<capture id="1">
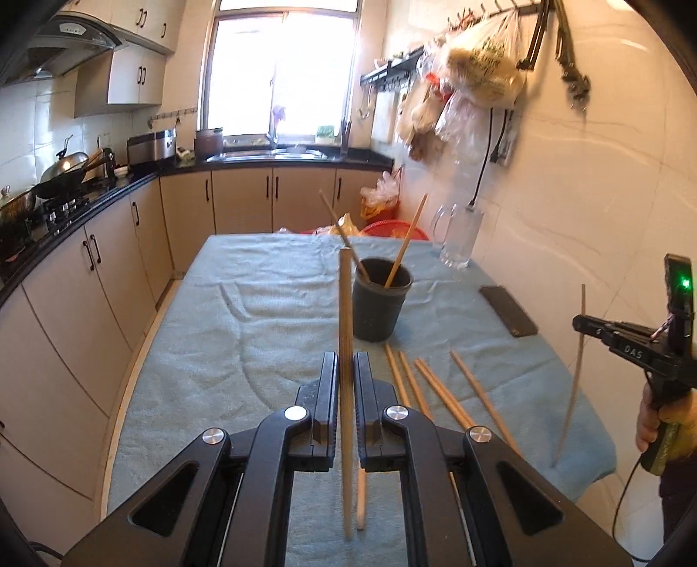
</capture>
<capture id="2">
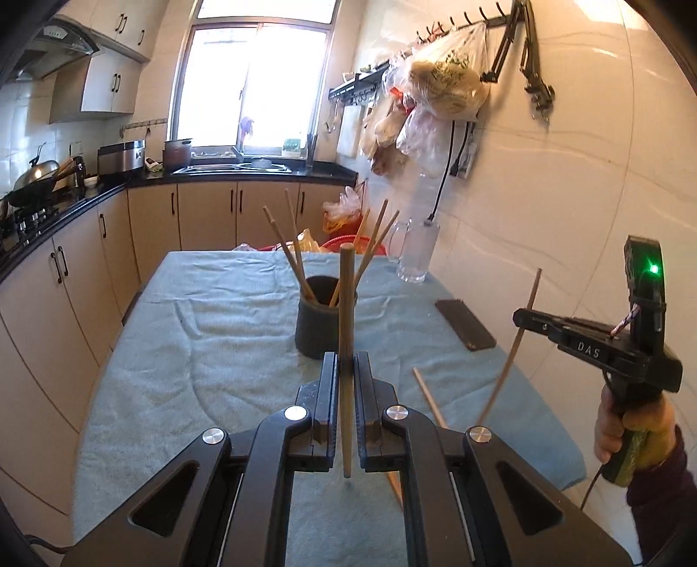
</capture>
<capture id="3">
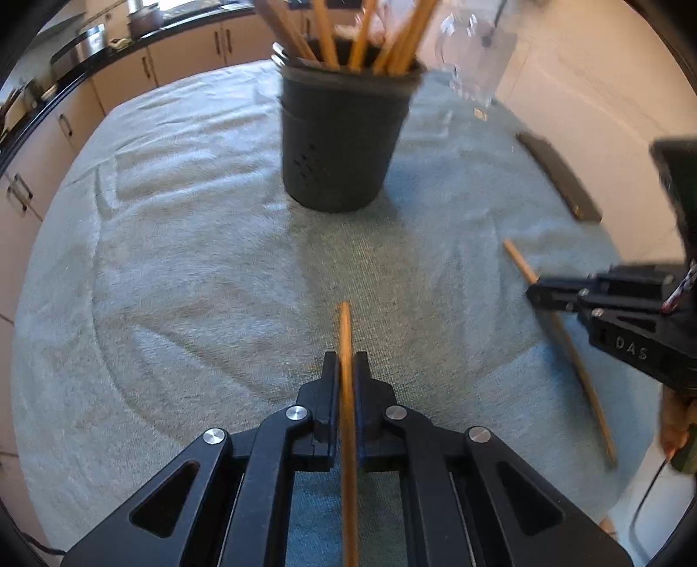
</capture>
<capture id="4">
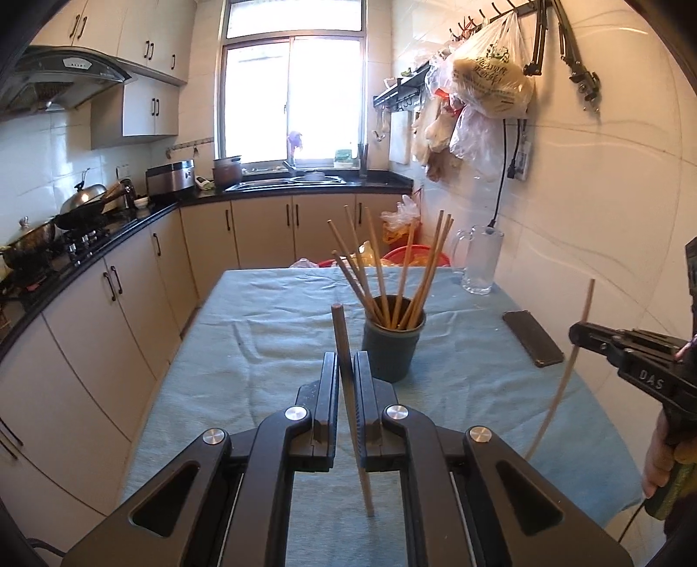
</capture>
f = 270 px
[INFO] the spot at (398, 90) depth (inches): 47
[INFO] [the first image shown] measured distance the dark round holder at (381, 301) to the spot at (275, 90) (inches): 80
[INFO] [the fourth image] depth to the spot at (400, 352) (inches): 13
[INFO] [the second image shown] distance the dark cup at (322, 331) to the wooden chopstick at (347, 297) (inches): 10
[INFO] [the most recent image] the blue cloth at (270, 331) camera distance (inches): 18
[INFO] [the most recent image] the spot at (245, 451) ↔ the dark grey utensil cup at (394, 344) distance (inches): 11
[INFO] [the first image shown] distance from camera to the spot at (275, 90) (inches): 61
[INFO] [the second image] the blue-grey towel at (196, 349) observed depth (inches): 14
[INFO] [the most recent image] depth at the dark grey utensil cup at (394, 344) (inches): 13
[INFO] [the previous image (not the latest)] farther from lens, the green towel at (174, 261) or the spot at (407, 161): spot at (407, 161)
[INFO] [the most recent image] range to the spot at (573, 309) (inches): 18
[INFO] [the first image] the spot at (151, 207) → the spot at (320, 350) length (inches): 57
